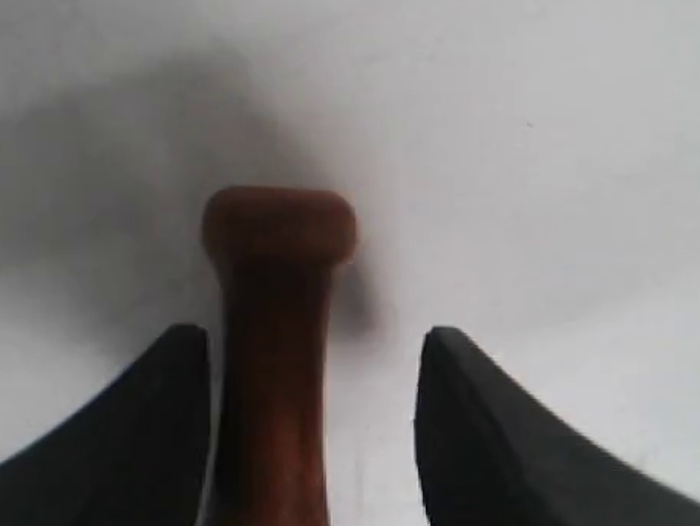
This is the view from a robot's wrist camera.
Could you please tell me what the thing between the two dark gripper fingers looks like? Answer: A rod with a wider, rounded end
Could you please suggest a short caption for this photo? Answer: Gripper approaching an item on a pale surface
The pestle near <273, 333> nearer to the lens than point <471, 516>? Reply YES or NO. Answer: NO.
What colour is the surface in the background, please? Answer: The surface is a pale greyish white.
